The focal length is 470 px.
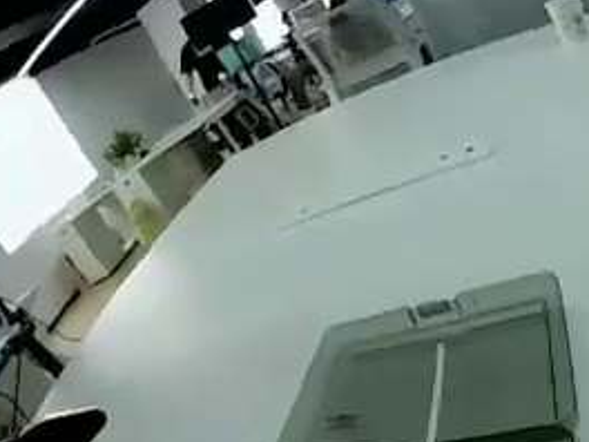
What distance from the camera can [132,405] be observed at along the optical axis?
1.601ft

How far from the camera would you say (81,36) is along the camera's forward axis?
17.665 feet

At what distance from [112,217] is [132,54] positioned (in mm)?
2641

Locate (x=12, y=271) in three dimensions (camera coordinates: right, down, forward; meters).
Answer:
(-2.968, 0.387, 4.235)

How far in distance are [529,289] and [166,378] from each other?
39.5cm

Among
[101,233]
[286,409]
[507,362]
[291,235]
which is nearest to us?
[507,362]

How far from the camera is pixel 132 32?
6.08 m

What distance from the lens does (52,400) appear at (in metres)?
0.67

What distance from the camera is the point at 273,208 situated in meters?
0.74

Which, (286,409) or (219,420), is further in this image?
(219,420)

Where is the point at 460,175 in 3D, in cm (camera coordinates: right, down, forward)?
(17.8, -5.3, 48.9)

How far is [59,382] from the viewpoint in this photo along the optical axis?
718mm

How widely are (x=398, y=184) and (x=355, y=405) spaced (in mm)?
337

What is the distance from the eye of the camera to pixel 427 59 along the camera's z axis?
6.931 ft

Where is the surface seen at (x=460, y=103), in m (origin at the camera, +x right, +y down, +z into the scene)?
(0.252, -0.190, 0.693)

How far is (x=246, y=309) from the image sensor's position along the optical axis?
1.668ft

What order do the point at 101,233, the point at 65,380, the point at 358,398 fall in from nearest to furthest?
the point at 358,398, the point at 65,380, the point at 101,233

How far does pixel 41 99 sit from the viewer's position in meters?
4.93

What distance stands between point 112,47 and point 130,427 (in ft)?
20.94

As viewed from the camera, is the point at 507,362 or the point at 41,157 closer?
the point at 507,362

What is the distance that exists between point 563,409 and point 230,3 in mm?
4203

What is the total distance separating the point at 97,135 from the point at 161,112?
104.2 centimetres

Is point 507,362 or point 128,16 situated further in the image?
point 128,16
